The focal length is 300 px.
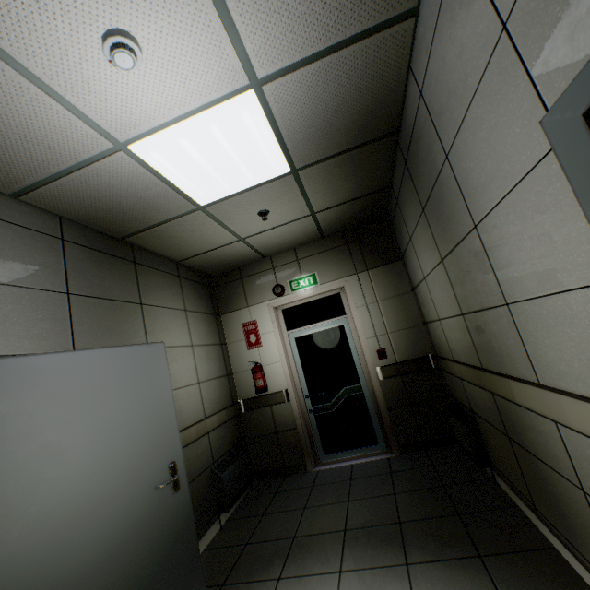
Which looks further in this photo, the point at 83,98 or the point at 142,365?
the point at 142,365

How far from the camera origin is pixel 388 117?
94.4 inches

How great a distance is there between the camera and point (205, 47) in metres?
1.54

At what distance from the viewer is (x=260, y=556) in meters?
2.67

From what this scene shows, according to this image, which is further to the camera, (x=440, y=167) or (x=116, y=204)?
(x=116, y=204)

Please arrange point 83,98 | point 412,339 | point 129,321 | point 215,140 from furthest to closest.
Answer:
1. point 412,339
2. point 129,321
3. point 215,140
4. point 83,98

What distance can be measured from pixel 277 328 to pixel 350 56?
11.6 feet

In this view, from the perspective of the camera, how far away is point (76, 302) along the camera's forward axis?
248 centimetres

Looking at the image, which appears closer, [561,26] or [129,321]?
[561,26]

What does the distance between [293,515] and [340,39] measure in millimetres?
4148

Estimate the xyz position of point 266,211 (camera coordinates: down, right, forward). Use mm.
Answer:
(-950, -320, 3359)

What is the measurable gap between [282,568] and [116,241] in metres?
3.42

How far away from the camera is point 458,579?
192cm

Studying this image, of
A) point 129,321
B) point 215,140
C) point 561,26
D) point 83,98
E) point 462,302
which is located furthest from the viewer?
point 129,321

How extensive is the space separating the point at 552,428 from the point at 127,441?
105 inches

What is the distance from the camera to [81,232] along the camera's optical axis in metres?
2.73

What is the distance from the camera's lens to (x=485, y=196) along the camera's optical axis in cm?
155

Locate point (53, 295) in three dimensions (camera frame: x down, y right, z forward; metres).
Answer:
(0.00, -1.89, 2.30)

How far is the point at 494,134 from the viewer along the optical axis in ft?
4.33

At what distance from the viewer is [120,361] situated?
89.2 inches

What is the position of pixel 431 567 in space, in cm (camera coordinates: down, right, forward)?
(190, 96, 206)

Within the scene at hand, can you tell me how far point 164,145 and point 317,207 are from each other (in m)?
1.94

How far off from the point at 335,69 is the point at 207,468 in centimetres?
403
